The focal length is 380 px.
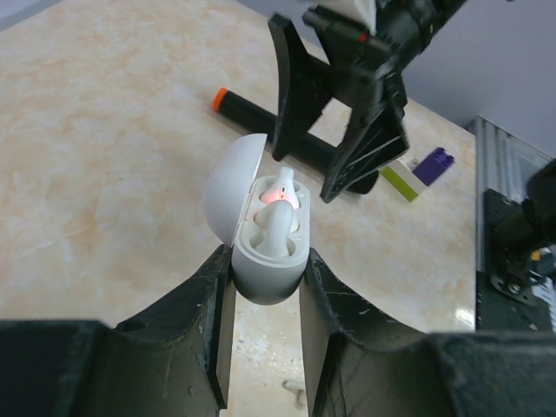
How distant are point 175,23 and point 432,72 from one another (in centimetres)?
49.3

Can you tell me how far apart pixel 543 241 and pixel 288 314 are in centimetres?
37.8

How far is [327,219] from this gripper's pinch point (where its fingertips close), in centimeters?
34.2

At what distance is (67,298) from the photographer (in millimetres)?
325

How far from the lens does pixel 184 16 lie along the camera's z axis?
2.026 ft

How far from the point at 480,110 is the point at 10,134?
80.5 centimetres

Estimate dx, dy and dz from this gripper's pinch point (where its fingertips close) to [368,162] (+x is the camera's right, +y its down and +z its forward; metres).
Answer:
(0.079, -0.057, 0.161)

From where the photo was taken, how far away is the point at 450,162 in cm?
51.1

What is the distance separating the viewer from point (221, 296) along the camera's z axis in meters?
0.098

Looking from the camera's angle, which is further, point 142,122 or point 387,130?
point 142,122

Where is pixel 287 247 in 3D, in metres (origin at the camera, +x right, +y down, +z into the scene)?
(0.003, 0.012, 0.116)

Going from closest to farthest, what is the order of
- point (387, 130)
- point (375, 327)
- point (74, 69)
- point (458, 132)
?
1. point (375, 327)
2. point (387, 130)
3. point (74, 69)
4. point (458, 132)

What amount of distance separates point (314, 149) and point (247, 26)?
31.8cm

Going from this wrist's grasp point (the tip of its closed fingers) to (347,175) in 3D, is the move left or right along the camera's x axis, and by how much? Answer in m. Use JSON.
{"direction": "right", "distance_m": 0.061}

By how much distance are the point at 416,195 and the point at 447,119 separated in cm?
34.6

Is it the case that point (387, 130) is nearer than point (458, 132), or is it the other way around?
point (387, 130)

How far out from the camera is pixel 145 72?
51.4 cm

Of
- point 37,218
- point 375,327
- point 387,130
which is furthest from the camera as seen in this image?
point 37,218

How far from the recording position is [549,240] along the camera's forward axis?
0.502 m

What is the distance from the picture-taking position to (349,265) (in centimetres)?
45.6

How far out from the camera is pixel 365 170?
31.5 centimetres

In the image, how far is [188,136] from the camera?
0.477m

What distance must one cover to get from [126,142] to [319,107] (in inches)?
9.29

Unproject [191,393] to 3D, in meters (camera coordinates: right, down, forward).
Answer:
(-0.016, 0.033, 0.067)

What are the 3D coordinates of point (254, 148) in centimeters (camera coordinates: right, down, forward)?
(-0.9, -2.2, 14.0)

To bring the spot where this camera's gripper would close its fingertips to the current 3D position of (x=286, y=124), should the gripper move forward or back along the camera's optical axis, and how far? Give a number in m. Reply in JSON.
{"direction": "forward", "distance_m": 0.183}

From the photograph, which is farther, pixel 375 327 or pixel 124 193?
pixel 124 193
